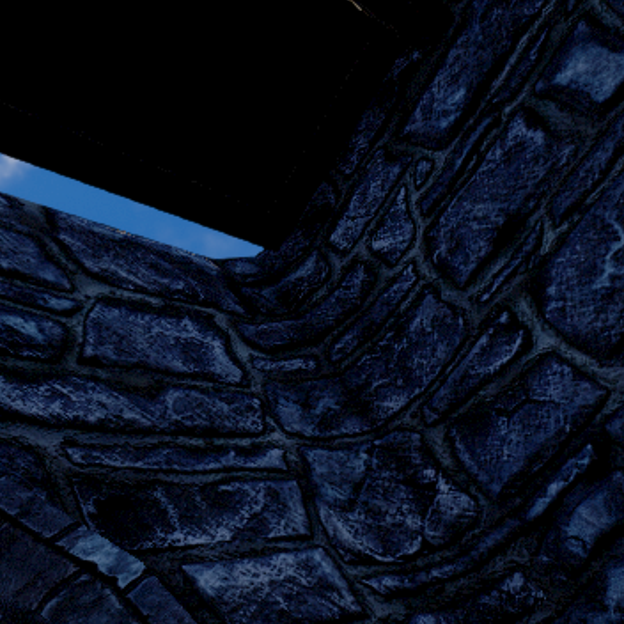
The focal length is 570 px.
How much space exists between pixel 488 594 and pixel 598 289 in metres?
1.37

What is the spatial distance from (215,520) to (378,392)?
131 centimetres

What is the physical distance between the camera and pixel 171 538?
1.81 m

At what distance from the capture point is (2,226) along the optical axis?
2837mm

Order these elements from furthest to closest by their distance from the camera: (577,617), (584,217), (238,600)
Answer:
(584,217) → (577,617) → (238,600)

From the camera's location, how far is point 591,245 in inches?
95.2

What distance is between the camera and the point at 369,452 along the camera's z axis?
110 inches

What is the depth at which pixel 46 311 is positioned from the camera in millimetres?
2469

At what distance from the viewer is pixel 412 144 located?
3.34 meters

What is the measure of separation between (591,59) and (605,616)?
7.84ft

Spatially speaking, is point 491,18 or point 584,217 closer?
point 584,217

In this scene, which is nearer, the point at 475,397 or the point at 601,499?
the point at 601,499

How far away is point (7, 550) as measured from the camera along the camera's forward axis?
1401mm

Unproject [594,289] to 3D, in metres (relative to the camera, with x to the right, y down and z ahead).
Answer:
(1.21, -0.08, 2.36)

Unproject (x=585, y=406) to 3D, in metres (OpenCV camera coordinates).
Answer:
(1.15, 0.40, 2.28)

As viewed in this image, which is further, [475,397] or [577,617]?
[475,397]

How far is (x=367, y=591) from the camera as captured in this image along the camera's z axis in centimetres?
207

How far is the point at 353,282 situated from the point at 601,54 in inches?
66.0

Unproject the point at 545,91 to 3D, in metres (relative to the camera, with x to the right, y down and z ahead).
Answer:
(1.13, -1.04, 2.76)

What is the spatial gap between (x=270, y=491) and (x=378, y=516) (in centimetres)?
56

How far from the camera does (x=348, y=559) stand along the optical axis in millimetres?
2163

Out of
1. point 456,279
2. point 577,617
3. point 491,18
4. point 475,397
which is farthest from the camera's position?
point 491,18

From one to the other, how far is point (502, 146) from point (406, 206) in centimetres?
61
